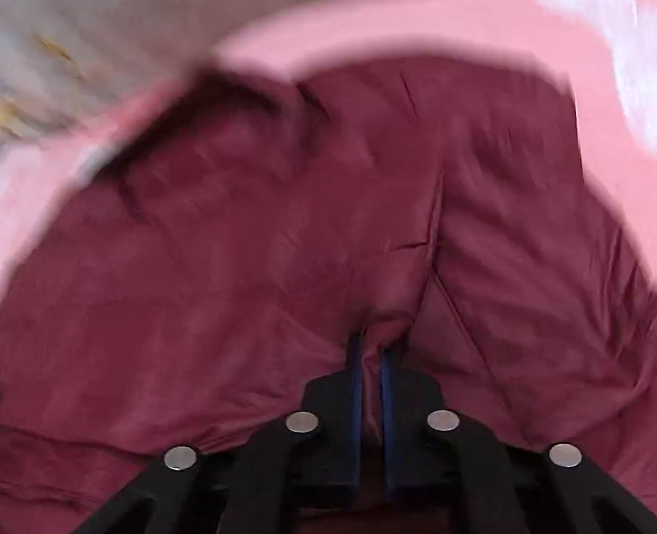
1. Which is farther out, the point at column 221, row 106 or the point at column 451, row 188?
The point at column 221, row 106.
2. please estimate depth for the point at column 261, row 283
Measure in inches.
6.4 in.
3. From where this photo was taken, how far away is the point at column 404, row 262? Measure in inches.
5.2 in.
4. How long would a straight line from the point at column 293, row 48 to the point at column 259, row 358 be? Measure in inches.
10.7 in.
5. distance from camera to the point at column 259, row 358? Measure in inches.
5.6 in.
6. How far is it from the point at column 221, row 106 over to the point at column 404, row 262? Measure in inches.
8.7 in.
